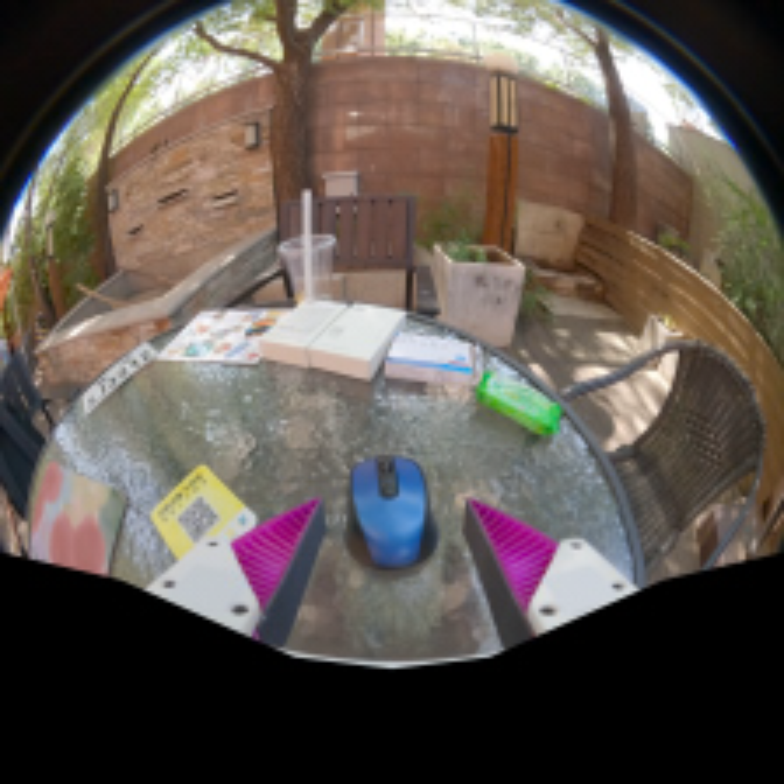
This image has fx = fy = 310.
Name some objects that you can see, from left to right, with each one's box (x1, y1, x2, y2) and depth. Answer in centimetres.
yellow QR code card: [150, 466, 256, 560], 20.9 cm
colorful sticker sheet: [158, 308, 287, 364], 40.9 cm
white box: [259, 301, 346, 368], 34.8 cm
clear plastic cup: [276, 234, 336, 301], 39.4 cm
brown wooden bench: [280, 196, 438, 318], 94.8 cm
white box: [308, 304, 406, 382], 34.0 cm
blue computer mouse: [350, 455, 430, 567], 18.2 cm
white box: [385, 332, 476, 385], 33.4 cm
white planter: [434, 245, 525, 346], 150.4 cm
green plastic package: [476, 371, 564, 434], 28.5 cm

